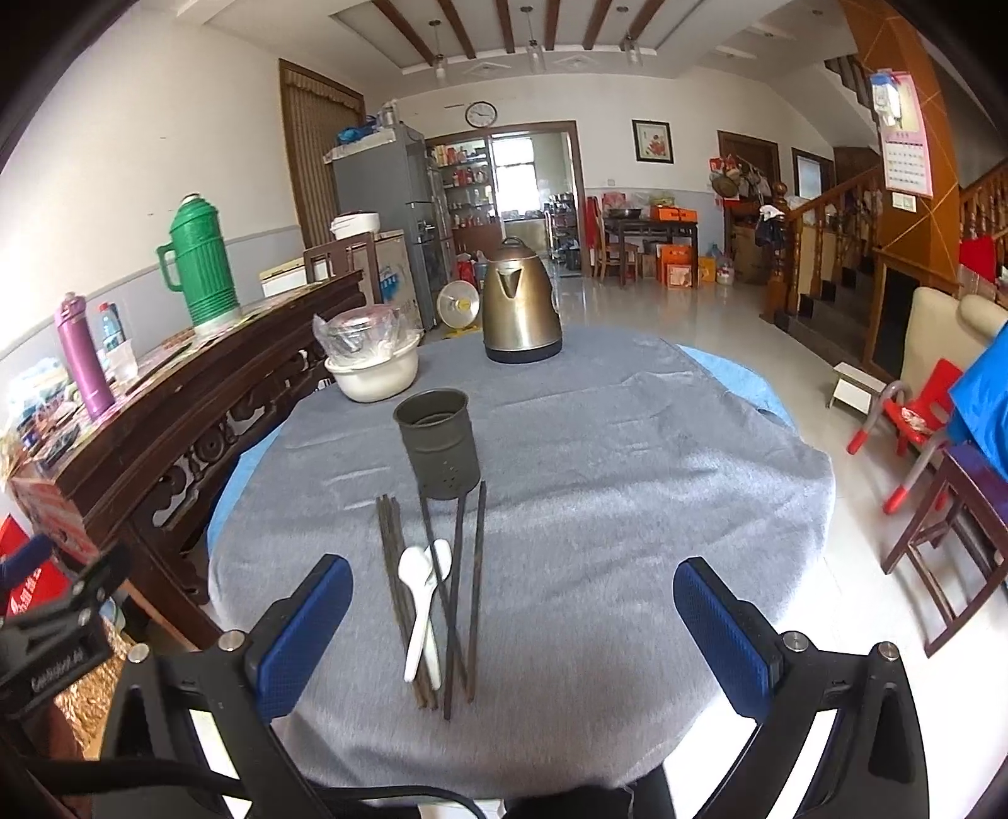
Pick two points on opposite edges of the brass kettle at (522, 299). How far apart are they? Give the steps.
Real size ≈ 14.1 cm
Edge pixels: (480, 303), (555, 297)
Apparent size = √((555 - 480)² + (303 - 297)²) = 75 px
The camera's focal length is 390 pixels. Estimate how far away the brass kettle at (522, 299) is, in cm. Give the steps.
Distance from the camera = focal length × real size / apparent size = 390 × 14.1 / 75 = 73.3 cm
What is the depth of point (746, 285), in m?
3.748
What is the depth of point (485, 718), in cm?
21.8
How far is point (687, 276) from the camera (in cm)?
361.6
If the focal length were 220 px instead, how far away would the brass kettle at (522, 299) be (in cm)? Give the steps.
Distance from the camera = focal length × real size / apparent size = 220 × 14.1 / 75 = 41.4 cm
